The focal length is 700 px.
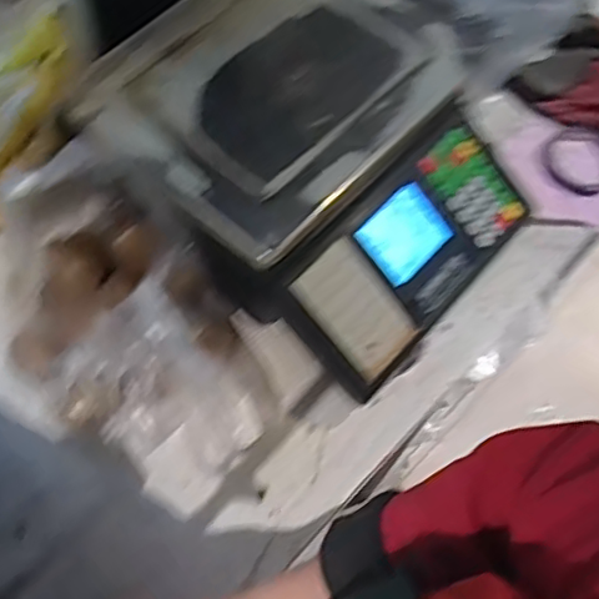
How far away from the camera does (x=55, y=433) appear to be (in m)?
0.69

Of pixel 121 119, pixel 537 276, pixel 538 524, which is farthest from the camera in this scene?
pixel 537 276

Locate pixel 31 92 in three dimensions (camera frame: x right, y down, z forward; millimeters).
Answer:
(-252, -193, 652)

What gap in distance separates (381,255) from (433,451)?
32.87 inches

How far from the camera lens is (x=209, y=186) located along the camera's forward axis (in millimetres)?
654

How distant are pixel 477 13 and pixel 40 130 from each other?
531 mm

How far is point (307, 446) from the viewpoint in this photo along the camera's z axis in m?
0.71

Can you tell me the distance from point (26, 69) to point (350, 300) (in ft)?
1.22

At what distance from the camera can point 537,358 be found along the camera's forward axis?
4.930ft

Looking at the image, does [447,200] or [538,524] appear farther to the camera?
[447,200]

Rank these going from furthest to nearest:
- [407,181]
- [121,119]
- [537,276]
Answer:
[537,276] > [407,181] > [121,119]

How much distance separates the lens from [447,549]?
0.41m

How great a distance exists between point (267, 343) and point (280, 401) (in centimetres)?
6.2

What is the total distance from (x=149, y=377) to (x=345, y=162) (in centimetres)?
27.8

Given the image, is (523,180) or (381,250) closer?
(381,250)

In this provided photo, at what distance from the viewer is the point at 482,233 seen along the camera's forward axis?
769mm

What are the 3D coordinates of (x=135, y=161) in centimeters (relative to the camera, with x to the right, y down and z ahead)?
(-15.4, -12.8, 65.3)

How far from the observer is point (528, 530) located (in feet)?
1.16

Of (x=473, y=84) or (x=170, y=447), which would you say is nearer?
(x=170, y=447)

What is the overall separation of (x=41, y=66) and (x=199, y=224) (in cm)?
21.0

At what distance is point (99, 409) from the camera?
2.168ft

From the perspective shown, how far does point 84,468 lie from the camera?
0.69 metres

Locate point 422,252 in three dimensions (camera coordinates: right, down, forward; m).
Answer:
(0.124, -0.047, 0.728)
